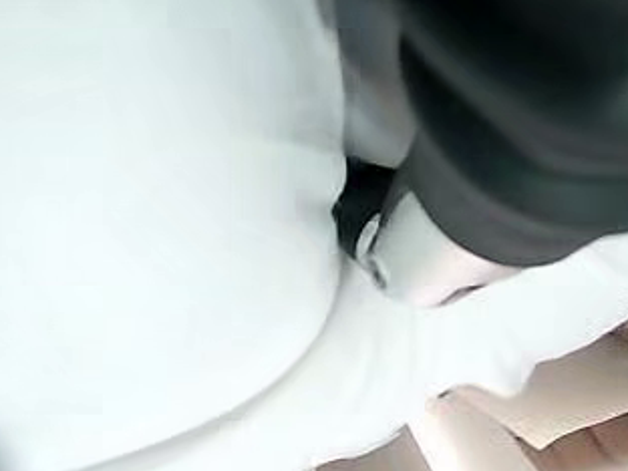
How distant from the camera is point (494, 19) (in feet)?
0.251

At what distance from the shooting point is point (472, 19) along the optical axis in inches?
3.06

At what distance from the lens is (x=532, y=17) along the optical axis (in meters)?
0.074

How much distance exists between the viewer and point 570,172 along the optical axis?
8.8 cm
